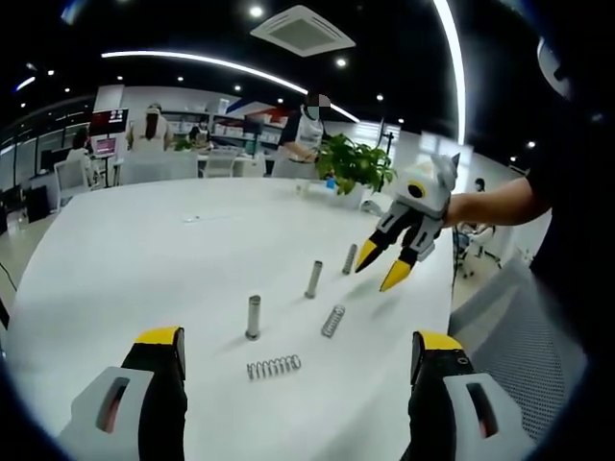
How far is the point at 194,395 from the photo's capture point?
4.67 inches

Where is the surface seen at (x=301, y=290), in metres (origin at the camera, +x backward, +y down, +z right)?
(-0.301, 0.080, -0.005)

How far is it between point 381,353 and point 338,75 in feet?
15.659

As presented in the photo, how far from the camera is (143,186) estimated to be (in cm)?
68.6

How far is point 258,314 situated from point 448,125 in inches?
212.78

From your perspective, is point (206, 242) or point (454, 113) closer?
point (206, 242)

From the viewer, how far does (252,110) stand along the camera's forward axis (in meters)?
4.506

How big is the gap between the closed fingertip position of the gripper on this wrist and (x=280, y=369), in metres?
0.096

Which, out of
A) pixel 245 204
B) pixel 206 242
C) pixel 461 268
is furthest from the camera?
pixel 461 268

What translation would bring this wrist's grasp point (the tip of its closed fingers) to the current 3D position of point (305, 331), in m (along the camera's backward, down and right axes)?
(-0.110, 0.055, -0.003)

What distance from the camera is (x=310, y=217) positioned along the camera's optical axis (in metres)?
0.655

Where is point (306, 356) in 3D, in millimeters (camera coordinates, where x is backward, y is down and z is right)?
(-192, 128, 2)

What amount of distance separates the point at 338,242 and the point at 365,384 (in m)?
0.370

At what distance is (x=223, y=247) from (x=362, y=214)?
0.630 meters

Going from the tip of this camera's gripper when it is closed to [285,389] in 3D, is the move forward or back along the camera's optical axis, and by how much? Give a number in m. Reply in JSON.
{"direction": "forward", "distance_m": 0.035}

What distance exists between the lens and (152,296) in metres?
0.208

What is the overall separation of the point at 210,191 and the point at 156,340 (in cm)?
78.3

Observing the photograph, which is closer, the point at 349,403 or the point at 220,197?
the point at 349,403

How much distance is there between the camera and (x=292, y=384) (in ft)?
0.515

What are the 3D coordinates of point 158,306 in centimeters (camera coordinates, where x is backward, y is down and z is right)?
(-19.7, 8.7, -18.5)

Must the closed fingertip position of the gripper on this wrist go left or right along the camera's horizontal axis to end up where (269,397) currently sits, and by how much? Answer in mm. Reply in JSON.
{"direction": "left", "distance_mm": 35}

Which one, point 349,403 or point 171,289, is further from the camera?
point 171,289

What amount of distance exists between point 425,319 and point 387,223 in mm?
173

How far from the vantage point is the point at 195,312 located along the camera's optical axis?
212 mm

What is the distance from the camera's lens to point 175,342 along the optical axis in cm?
7.4

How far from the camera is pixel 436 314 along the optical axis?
0.285 metres

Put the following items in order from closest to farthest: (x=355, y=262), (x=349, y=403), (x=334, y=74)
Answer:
(x=349, y=403), (x=355, y=262), (x=334, y=74)
